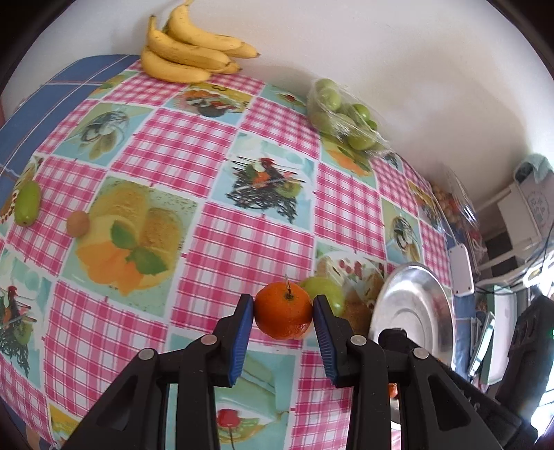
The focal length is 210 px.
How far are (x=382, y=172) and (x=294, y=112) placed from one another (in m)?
0.211

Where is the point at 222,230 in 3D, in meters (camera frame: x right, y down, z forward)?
(-0.057, -0.013, 0.203)

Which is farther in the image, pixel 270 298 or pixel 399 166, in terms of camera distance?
pixel 399 166

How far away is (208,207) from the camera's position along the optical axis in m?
0.205

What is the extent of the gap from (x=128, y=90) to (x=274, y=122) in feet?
0.864

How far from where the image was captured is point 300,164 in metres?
0.282

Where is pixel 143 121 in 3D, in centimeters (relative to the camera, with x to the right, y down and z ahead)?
(-18.5, -16.4, 20.6)

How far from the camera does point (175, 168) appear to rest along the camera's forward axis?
20.4cm

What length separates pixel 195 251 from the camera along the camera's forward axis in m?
0.184

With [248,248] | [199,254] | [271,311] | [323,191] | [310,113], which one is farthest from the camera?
[310,113]

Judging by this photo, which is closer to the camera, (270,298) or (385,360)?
(385,360)

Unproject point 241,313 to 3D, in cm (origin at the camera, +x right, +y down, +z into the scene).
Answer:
(-1.8, 3.3, 9.5)

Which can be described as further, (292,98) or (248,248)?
(292,98)

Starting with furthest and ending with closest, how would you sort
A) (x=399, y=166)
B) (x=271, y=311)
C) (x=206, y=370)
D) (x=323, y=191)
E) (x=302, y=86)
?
(x=399, y=166)
(x=302, y=86)
(x=323, y=191)
(x=271, y=311)
(x=206, y=370)

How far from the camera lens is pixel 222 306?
0.176m

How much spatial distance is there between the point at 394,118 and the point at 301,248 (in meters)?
0.422

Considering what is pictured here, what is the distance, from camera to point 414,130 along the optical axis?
1.306 feet

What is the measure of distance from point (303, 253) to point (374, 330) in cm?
11.3

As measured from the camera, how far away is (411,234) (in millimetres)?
343

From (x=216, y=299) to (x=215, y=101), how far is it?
0.959 ft

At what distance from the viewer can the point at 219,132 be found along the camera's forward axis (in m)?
0.247

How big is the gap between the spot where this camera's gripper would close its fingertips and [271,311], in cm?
1.7

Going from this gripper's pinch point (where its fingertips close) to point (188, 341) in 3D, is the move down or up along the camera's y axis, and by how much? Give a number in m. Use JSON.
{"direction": "down", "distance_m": 0.047}

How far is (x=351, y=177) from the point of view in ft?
1.048

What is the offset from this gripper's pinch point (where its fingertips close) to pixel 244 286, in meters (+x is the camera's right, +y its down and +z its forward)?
(-0.034, 0.004, 0.061)

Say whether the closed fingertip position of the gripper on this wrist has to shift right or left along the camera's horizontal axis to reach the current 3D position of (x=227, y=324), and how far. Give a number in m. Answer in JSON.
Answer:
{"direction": "left", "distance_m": 0.023}

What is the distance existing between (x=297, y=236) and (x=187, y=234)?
0.381 feet
